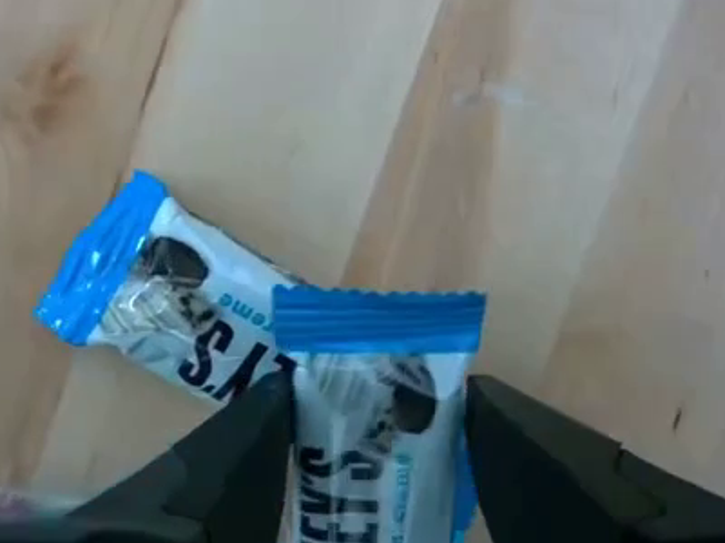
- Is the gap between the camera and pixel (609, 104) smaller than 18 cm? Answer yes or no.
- yes
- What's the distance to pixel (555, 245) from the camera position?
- 12.1 cm
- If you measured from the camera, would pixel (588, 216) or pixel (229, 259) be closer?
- pixel (229, 259)
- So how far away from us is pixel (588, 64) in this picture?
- 12.0 cm
